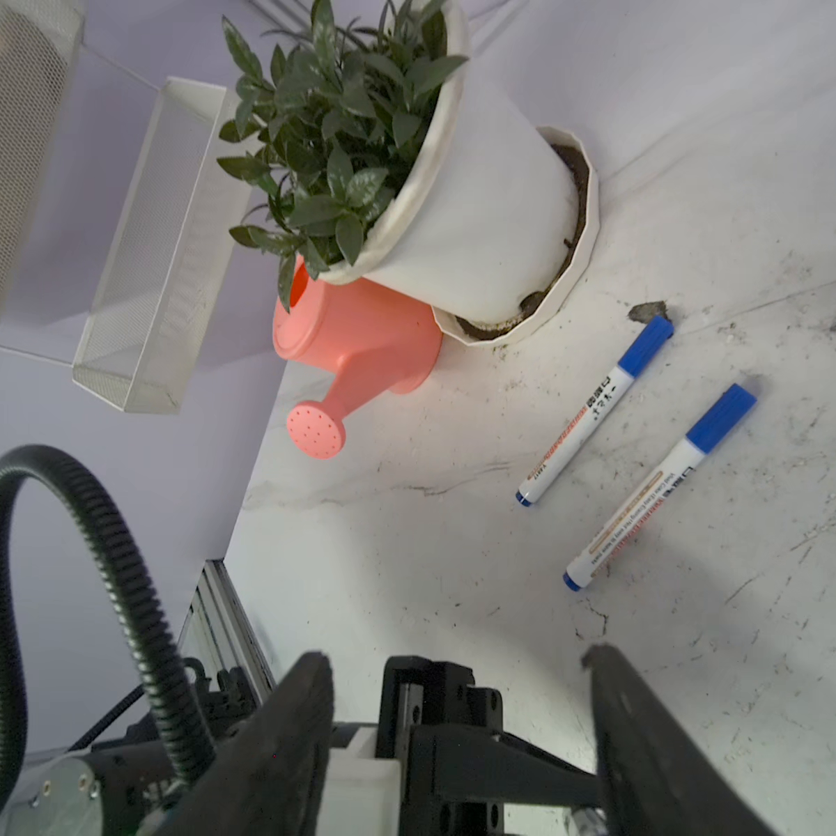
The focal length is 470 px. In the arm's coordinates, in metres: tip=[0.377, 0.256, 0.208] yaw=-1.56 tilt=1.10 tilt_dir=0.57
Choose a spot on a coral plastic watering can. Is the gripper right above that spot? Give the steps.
Coral plastic watering can: at (362, 332)
Where the gripper would land: (748, 645)
Gap right in the image ≈ -0.207 m
Gap up in the image ≈ 0.203 m
Image right, in the arm's axes = (cos(yaw), sin(yaw)) = (cos(-1.56), sin(-1.56)) = (0.011, -1.000)
Image up, in the arm's axes = (-sin(yaw), cos(yaw)) = (1.000, 0.011)
Move = gap right × image right + gap up × image up = -0.207 × (0.011, -1.000) + 0.203 × (1.000, 0.011) = (0.201, 0.209) m
Goal = tip + move = (0.377, 0.256) + (0.201, 0.209) = (0.578, 0.465) m
Length of the move = √(0.201² + 0.209²) = 0.290 m
Lined up (within 0.02 m)? 0.290 ≥ 0.02, so no
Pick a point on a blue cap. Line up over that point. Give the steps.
Blue cap: at (734, 405)
Where the gripper would land: (748, 645)
Gap right in the image ≈ 0.019 m (measured in the arm's xy plane; from this camera angle, the point appears left of the landing spot)
Gap up in the image ≈ 0.101 m
Image right, in the arm's axes = (cos(yaw), sin(yaw)) = (cos(-1.56), sin(-1.56)) = (0.011, -1.000)
Image up, in the arm's axes = (-sin(yaw), cos(yaw)) = (1.000, 0.011)
Move = gap right × image right + gap up × image up = 0.019 × (0.011, -1.000) + 0.101 × (1.000, 0.011) = (0.101, -0.018) m
Goal = tip + move = (0.377, 0.256) + (0.101, -0.018) = (0.478, 0.238) m
Length of the move = √(0.101² + (-0.018)²) = 0.103 m
Lined up before the move (within 0.02 m)? 0.103 ≥ 0.02, so no
